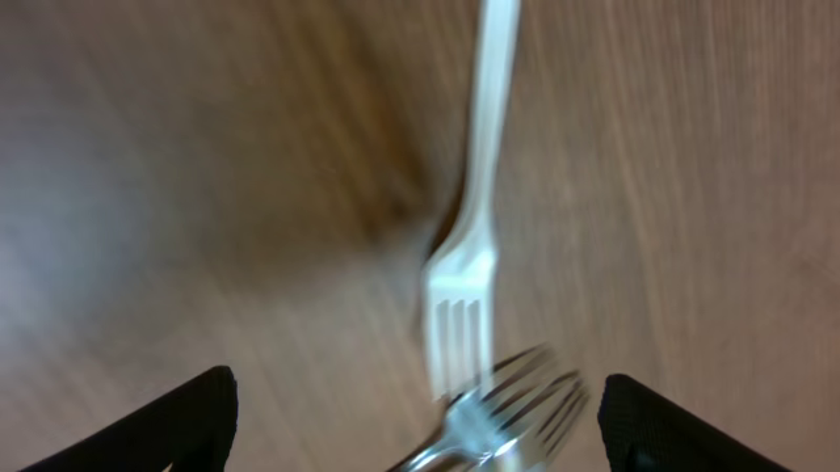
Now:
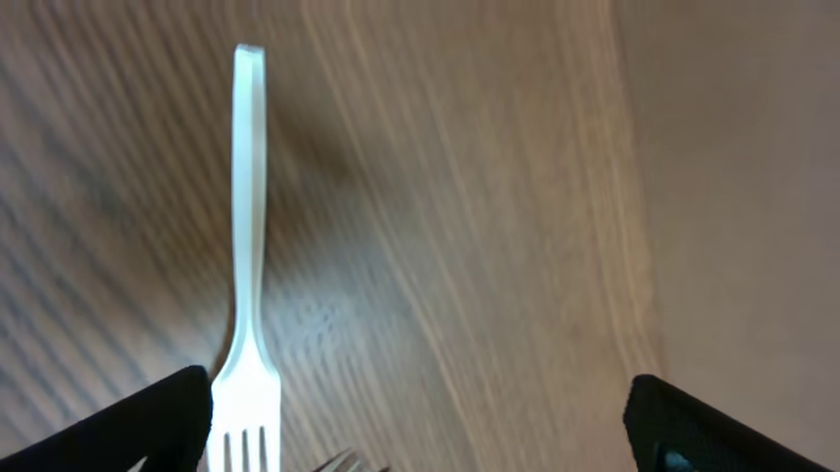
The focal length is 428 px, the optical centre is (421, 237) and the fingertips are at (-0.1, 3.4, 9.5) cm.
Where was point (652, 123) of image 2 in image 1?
out of view
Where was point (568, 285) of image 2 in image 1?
[810, 209]
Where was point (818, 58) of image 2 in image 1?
out of view
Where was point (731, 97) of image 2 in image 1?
out of view
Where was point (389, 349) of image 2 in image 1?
[601, 249]
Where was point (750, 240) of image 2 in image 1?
out of view
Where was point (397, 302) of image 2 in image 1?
[618, 201]
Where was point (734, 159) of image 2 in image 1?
out of view
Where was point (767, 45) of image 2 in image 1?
out of view
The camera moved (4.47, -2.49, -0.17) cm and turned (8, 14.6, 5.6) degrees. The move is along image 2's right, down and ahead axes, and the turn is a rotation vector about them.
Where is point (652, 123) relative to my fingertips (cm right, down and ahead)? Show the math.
Match in image 1: out of view, so can't triangulate
Estimated depth ≈ 24.0 cm
Right of the camera = (x - centre x) · depth / focal length = (652 - 421) · 24.0 / 428 = 13.0 cm
Down from the camera = (y - centre y) · depth / focal length = (123 - 237) · 24.0 / 428 = -6.4 cm
From the fingertips = (right, down, depth) - fingertips = (13.0, -6.4, 24.0) - (-0.1, 3.4, 9.5) = (13.1, -9.8, 14.5) cm
Between the fingers? no
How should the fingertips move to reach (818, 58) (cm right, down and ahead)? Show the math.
Match in image 1: out of view, so can't triangulate
Estimated depth ≈ 17.0 cm
Right of the camera ≈ 16.0 cm
Down from the camera ≈ -7.2 cm
From the fingertips = (right, down, depth) - fingertips = (16.0, -7.2, 17.0) - (-0.1, 3.4, 9.5) = (16.1, -10.6, 7.5) cm
Between the fingers? no
